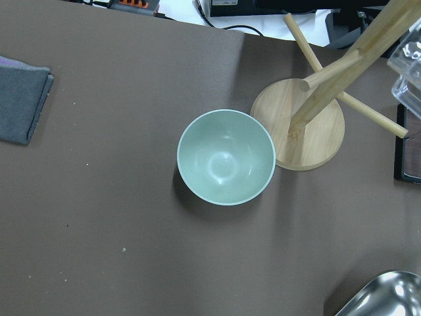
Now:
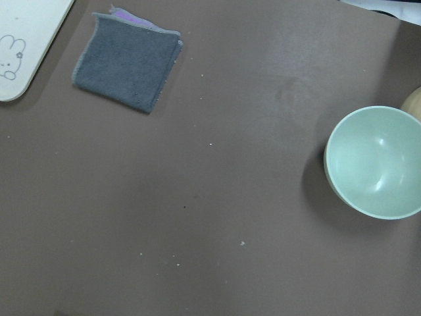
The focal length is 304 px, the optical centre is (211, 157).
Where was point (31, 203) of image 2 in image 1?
out of view
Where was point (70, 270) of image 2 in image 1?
out of view
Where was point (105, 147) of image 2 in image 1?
out of view
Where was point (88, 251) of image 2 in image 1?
out of view
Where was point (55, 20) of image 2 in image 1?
out of view
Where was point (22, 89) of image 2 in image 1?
out of view
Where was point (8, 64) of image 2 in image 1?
out of view
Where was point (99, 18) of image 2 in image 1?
out of view
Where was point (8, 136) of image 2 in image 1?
out of view
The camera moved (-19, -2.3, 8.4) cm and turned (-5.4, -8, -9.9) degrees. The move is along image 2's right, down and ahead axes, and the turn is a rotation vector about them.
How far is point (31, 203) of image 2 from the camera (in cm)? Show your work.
Same point in image 1: out of view, so can't triangulate
Depth ≈ 40.2 cm
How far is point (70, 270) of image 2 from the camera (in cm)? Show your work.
Same point in image 1: out of view, so can't triangulate
Depth ≈ 38.7 cm
